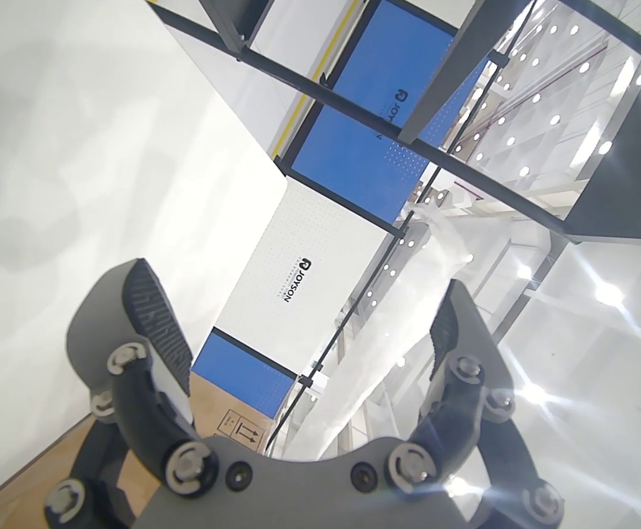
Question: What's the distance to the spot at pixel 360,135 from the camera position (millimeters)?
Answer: 2323 millimeters

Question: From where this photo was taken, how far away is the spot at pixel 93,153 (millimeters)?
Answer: 126 millimeters

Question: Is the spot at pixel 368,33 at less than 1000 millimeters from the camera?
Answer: nope

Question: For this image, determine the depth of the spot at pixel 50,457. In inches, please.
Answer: 7.7 inches

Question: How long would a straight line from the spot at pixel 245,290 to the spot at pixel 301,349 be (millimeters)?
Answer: 708 millimeters

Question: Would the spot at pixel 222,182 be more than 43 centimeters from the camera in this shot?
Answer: nope

